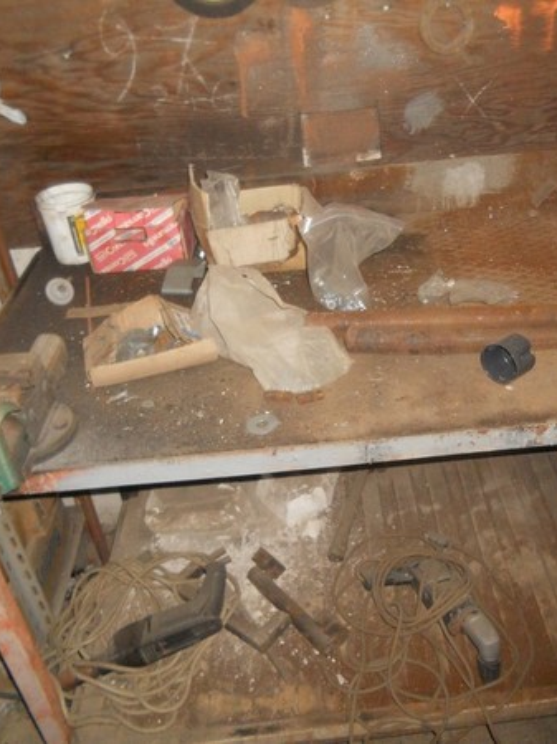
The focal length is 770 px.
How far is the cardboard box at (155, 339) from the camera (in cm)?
125.8
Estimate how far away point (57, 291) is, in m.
1.443
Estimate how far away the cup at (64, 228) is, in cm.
158.4
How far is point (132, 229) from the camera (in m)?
1.506
